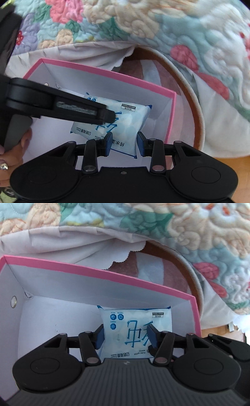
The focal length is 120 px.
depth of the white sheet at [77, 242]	6 inches.
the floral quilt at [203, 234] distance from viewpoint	4 inches.
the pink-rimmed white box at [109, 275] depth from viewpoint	5 inches.
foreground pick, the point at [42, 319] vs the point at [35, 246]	The point at [35, 246].
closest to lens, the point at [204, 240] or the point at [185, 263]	The point at [204, 240].
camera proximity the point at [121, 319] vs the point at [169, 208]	The point at [169, 208].
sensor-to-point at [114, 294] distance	6 inches.
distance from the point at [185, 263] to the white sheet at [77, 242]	7 inches.
